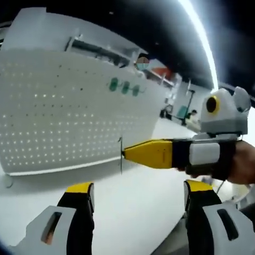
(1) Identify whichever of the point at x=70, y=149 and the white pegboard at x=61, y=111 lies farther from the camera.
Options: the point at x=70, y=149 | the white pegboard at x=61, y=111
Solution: the point at x=70, y=149
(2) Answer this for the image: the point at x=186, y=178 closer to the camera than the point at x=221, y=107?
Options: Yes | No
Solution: No
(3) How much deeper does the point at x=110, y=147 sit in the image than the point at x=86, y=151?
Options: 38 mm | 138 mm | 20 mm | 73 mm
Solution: 73 mm
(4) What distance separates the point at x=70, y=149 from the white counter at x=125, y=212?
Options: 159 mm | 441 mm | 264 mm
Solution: 264 mm
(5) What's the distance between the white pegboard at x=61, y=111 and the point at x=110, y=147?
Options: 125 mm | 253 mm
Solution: 253 mm
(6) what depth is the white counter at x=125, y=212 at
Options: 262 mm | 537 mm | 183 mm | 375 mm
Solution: 262 mm
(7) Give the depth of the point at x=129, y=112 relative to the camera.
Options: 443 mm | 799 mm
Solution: 443 mm
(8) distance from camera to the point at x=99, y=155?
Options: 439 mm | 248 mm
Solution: 439 mm
